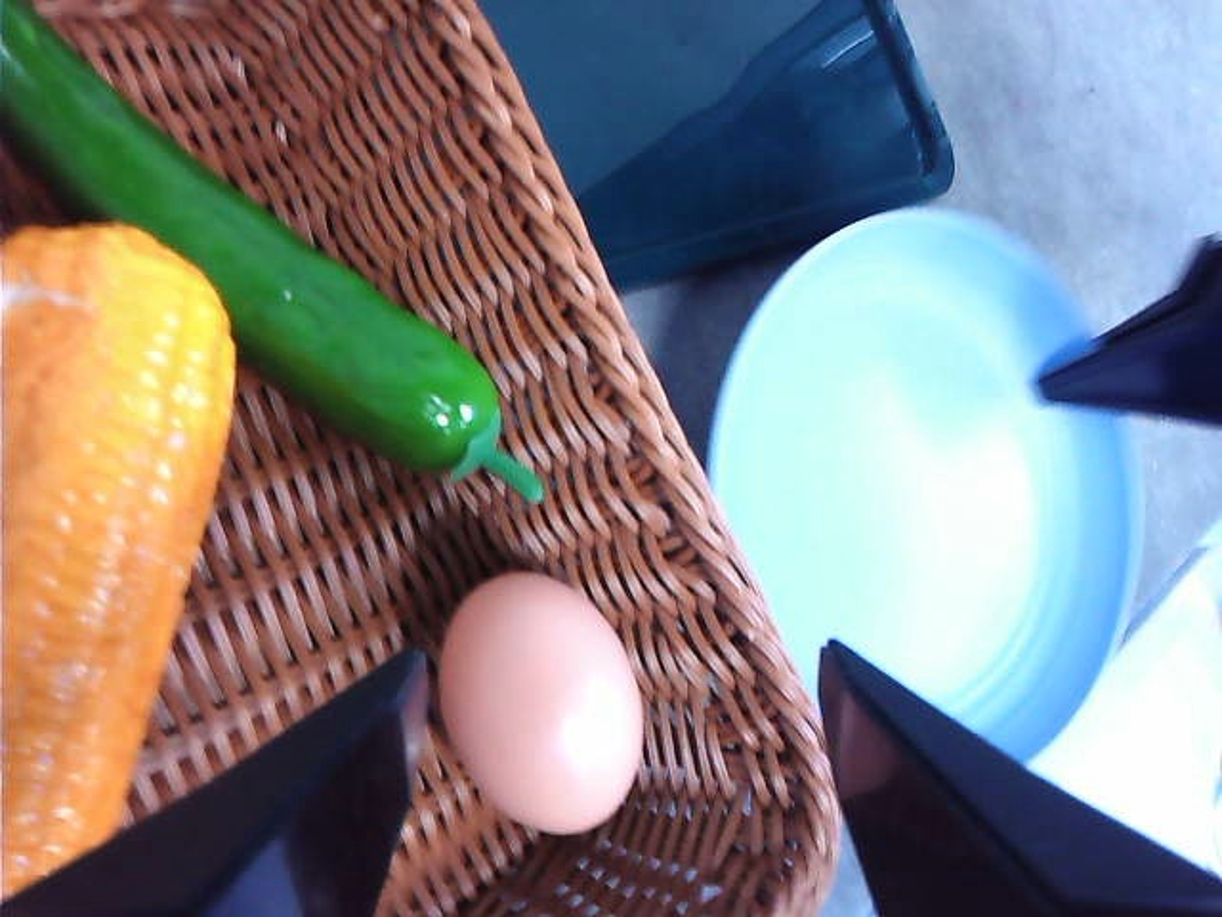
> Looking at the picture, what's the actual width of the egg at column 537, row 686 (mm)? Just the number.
43
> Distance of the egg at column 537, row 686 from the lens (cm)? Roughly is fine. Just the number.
19
